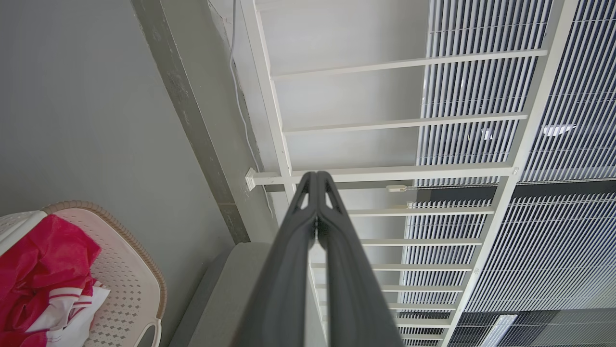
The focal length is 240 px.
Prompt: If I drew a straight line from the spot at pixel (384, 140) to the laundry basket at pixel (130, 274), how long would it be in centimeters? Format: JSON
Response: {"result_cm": 100.6}

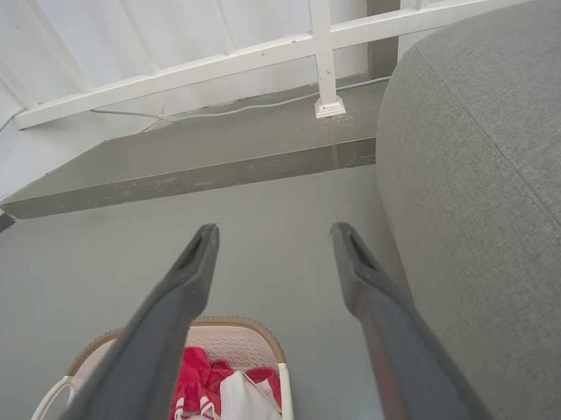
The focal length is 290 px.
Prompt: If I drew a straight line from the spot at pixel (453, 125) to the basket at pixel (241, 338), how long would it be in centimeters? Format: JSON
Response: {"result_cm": 31.3}

